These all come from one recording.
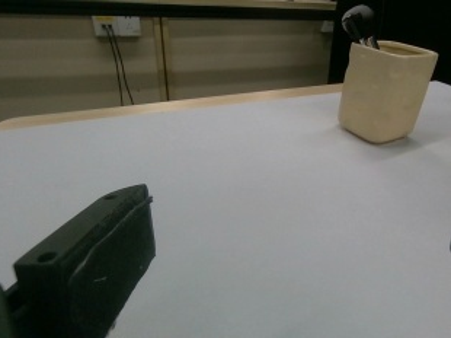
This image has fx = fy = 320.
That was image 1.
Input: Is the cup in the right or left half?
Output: right
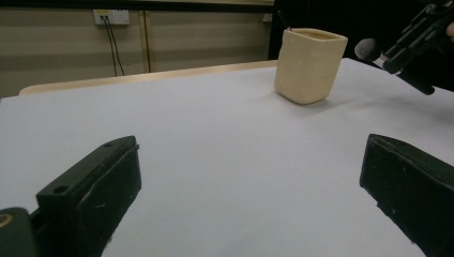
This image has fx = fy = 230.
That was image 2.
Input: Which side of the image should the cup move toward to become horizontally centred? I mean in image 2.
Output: left
